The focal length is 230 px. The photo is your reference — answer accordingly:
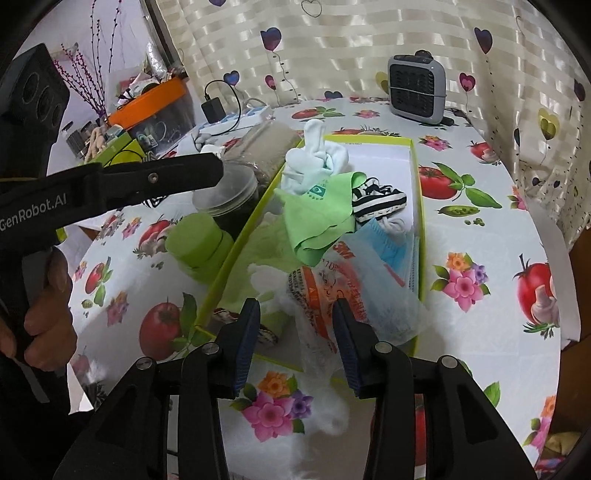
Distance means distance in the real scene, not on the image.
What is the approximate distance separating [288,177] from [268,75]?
18.03 inches

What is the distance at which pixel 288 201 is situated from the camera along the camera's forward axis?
7.63 inches

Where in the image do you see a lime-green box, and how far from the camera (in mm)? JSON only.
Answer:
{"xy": [416, 174], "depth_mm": 209}

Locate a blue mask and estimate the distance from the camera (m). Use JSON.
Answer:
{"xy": [384, 244], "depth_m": 0.154}

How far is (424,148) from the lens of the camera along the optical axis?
27.8 centimetres

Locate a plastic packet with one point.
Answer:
(332, 295)

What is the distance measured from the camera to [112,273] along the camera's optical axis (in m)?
0.28

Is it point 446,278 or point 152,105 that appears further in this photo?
point 152,105

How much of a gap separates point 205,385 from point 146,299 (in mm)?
226

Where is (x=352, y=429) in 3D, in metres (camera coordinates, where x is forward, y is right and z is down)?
(0.112, 0.039, 0.120)

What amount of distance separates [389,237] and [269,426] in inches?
6.49

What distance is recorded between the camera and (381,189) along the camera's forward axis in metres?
0.18

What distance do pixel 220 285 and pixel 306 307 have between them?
3.15 inches

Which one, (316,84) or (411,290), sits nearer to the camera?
(411,290)

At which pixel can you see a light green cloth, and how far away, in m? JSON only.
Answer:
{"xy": [318, 218], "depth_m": 0.189}

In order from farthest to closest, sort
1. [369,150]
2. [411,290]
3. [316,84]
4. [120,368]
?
1. [316,84]
2. [369,150]
3. [120,368]
4. [411,290]

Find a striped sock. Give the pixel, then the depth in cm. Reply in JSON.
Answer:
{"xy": [377, 199], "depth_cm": 17.2}

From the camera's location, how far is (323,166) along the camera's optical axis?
23.6 cm

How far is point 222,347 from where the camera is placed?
0.261 ft

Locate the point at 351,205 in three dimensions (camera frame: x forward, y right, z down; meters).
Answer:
(0.192, 0.050, -0.037)

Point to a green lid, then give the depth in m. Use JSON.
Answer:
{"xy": [200, 244], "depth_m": 0.169}

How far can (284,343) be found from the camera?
0.15 meters

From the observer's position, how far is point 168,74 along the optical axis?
48.0 cm
